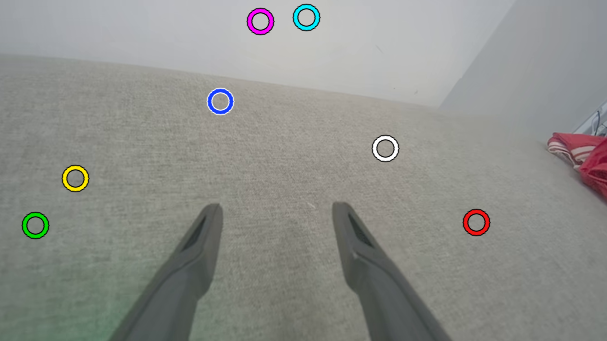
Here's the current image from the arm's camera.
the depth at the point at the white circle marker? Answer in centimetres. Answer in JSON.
{"value_cm": 19.7}

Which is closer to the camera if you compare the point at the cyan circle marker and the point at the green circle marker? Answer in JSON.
{"value": "point at the green circle marker"}

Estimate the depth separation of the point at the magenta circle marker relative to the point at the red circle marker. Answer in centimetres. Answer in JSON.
{"value_cm": 20.4}

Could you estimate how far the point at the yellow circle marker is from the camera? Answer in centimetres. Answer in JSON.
{"value_cm": 11.0}

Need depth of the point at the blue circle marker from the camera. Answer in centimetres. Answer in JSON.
{"value_cm": 18.6}

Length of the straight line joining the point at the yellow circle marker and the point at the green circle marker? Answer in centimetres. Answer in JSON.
{"value_cm": 2.5}

